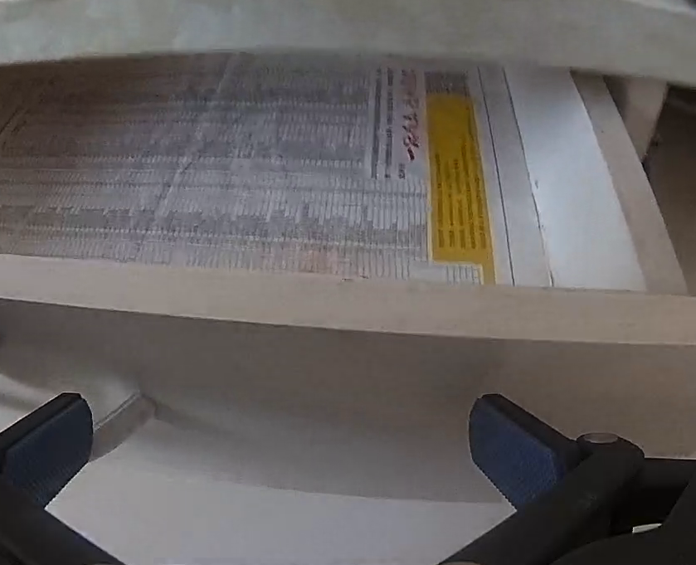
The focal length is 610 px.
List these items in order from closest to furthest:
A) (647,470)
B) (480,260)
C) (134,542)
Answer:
(647,470)
(134,542)
(480,260)

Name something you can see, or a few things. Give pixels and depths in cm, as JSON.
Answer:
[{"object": "drawer", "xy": [370, 336], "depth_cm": 12.3}, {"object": "cluttered countertop", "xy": [286, 14], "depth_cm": 20.3}, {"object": "newspaper", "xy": [219, 171], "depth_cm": 30.1}]

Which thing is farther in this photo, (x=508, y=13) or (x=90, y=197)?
(x=90, y=197)

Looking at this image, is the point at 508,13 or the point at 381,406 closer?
the point at 381,406

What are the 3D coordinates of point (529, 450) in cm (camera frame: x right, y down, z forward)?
(3.3, 3.0, 10.4)

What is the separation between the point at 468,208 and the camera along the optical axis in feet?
0.917

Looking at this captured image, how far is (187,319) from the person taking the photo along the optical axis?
0.124 meters

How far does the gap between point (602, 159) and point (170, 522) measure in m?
0.196

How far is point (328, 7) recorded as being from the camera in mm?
200

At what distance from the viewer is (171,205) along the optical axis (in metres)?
0.285

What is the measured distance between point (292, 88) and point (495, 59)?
165mm

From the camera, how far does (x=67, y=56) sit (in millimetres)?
219

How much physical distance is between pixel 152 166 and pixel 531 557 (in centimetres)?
28.5

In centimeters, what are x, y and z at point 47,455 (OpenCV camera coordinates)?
(-5.3, 3.2, 10.0)

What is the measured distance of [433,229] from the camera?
27.2cm

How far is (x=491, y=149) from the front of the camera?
12.07 inches

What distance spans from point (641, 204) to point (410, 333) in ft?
0.385

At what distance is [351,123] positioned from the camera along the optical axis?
1.063ft
